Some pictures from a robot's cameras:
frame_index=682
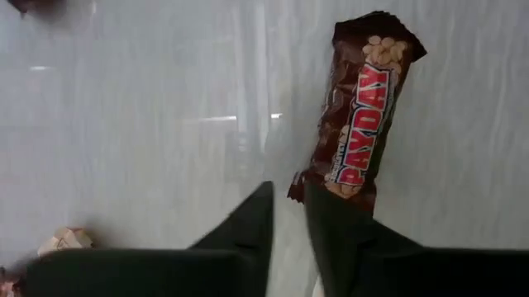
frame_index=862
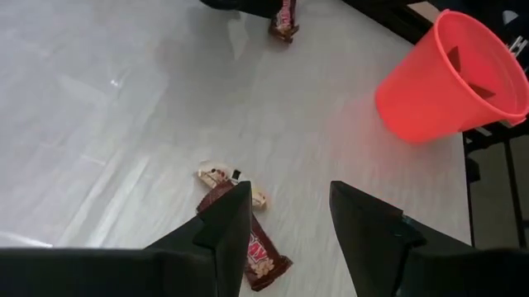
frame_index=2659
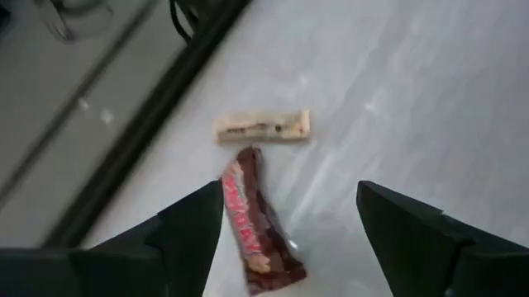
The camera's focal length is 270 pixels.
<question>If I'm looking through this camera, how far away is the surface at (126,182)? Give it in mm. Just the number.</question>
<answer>228</answer>
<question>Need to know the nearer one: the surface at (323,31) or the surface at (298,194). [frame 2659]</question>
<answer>surface at (298,194)</answer>
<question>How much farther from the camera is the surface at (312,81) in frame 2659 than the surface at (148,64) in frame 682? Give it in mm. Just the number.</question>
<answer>73</answer>
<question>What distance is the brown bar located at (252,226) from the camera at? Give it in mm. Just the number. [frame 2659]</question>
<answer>174</answer>
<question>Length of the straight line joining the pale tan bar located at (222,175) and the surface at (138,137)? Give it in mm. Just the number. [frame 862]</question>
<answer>86</answer>
